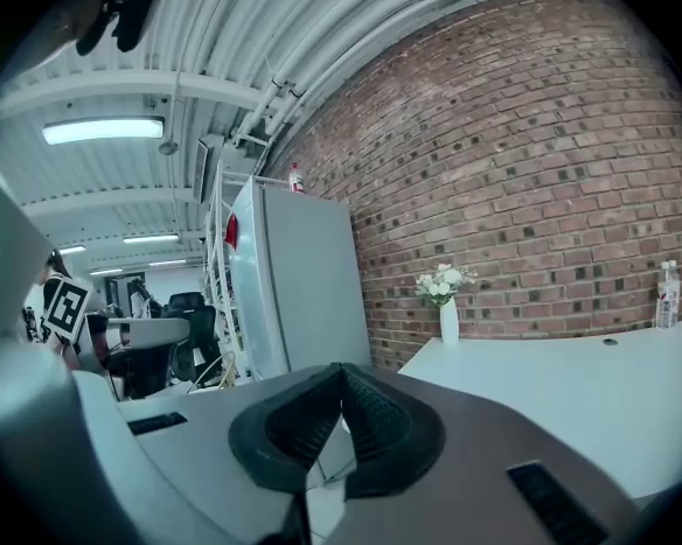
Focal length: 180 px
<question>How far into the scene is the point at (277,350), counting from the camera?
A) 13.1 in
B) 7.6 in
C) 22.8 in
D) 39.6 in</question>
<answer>C</answer>
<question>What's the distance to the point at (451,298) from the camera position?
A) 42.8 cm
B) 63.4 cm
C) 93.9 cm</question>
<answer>B</answer>
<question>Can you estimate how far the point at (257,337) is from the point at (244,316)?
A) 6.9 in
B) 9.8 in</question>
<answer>A</answer>
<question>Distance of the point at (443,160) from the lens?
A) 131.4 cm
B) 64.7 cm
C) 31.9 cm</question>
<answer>B</answer>
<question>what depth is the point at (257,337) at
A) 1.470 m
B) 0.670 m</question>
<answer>B</answer>
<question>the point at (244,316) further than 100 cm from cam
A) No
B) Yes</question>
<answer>A</answer>
